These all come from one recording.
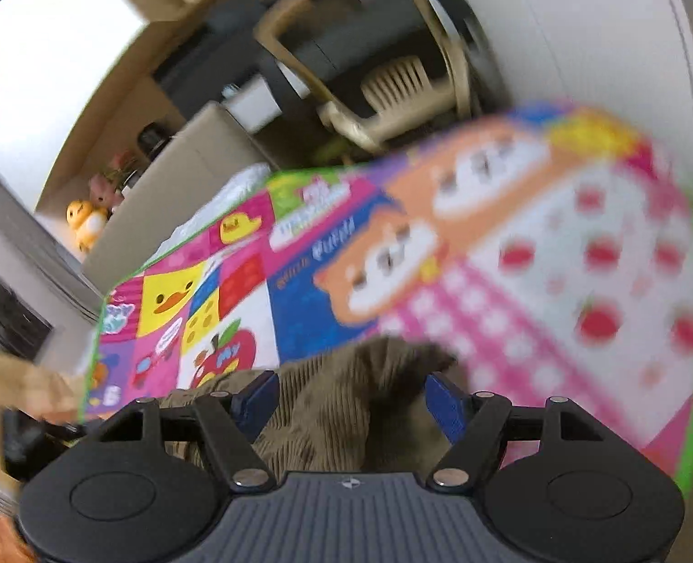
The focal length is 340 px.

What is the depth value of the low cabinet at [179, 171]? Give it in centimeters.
130.8 centimetres.
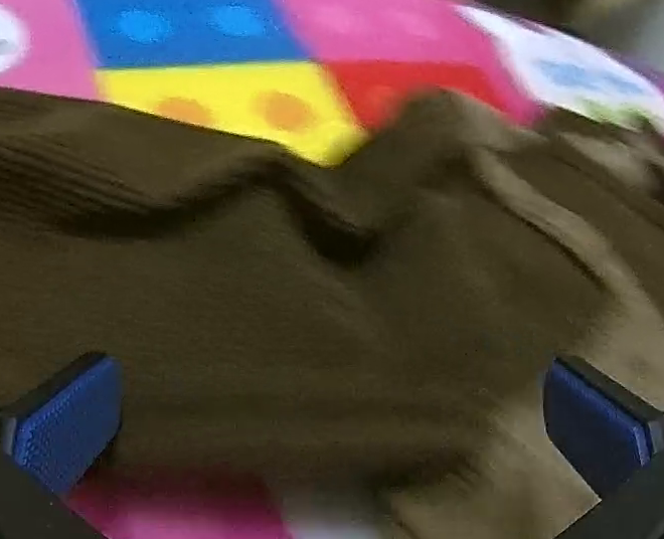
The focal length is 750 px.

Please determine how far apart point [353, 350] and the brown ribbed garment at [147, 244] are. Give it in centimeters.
6.4 centimetres.
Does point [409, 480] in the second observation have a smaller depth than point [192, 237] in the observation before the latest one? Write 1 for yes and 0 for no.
1
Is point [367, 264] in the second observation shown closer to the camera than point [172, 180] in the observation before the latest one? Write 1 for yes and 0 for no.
1
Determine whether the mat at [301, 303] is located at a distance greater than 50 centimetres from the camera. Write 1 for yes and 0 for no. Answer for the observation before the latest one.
0
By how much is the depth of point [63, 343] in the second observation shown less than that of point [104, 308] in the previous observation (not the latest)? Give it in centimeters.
48.9 centimetres.
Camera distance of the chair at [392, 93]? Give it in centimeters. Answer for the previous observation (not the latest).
84.0 centimetres.
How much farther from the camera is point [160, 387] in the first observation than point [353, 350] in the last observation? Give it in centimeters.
23.7 centimetres.
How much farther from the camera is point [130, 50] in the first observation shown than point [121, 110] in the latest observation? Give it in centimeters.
79.8 centimetres.
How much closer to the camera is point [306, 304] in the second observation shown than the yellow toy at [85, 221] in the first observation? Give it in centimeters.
150.8 centimetres.
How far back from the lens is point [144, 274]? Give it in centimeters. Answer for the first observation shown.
74.6 centimetres.
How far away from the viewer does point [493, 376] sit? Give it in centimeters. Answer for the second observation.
19.8 centimetres.
